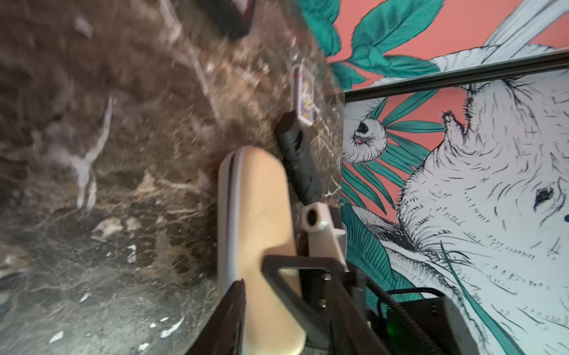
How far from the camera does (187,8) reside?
0.595ft

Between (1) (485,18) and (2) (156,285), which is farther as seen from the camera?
(1) (485,18)

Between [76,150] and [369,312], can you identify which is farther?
[369,312]

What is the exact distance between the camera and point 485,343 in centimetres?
54.0

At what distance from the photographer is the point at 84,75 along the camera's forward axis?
12.4 centimetres

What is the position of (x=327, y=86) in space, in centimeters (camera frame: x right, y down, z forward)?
(10.5, -20.8, 50.5)

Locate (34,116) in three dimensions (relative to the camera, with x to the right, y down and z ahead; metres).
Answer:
(-0.133, -0.030, 0.108)

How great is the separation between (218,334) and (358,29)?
2.037ft

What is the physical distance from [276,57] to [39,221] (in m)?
0.298

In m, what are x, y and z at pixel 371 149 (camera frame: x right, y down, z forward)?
(0.304, -0.092, 0.735)

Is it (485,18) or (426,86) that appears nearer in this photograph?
(485,18)

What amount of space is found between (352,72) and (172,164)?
2.138 ft

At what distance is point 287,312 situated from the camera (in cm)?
16.9

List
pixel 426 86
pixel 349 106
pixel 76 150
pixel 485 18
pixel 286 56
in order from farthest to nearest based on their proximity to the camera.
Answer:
pixel 349 106
pixel 426 86
pixel 485 18
pixel 286 56
pixel 76 150

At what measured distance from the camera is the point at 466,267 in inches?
22.61

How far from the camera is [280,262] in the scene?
17.6 cm

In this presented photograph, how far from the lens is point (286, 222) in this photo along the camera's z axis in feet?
0.675

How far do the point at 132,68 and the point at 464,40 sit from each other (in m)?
0.723

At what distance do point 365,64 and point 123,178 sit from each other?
67.9 cm

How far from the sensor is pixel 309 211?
0.277 m

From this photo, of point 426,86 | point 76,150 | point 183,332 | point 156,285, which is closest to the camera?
point 76,150

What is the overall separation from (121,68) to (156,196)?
8.8 cm

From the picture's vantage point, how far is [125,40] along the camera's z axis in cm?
14.2
